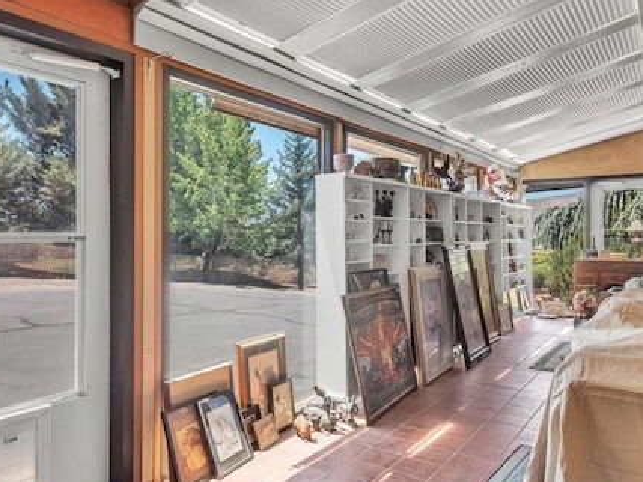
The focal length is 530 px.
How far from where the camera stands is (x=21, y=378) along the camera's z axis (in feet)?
7.26

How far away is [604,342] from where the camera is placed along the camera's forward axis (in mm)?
1683

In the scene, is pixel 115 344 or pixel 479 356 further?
pixel 479 356

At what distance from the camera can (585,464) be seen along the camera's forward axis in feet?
4.95

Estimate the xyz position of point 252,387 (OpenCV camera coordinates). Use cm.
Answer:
(-41, 87, 314)

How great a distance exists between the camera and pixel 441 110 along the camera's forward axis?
4.80 metres

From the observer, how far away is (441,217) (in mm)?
5454

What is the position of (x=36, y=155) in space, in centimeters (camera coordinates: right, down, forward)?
(-124, -37, 226)

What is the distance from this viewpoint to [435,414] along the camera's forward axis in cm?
367

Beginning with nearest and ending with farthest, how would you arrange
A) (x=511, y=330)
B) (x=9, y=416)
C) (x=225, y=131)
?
(x=9, y=416) → (x=225, y=131) → (x=511, y=330)

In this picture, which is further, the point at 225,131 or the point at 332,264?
the point at 332,264

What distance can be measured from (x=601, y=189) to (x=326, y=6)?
22.0ft

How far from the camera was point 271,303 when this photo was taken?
3.58 metres

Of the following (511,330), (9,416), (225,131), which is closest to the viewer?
(9,416)

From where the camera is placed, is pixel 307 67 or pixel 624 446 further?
pixel 307 67

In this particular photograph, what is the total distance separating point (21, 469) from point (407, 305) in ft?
10.1

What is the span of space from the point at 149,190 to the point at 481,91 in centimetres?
302

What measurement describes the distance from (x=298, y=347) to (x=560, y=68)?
297cm

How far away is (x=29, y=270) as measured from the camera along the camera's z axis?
2230 millimetres

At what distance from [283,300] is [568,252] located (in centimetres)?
630

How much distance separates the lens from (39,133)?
2.26 m

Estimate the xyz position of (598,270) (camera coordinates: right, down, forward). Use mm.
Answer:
(3706, 392, 7302)

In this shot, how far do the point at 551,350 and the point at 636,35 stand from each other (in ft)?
10.0
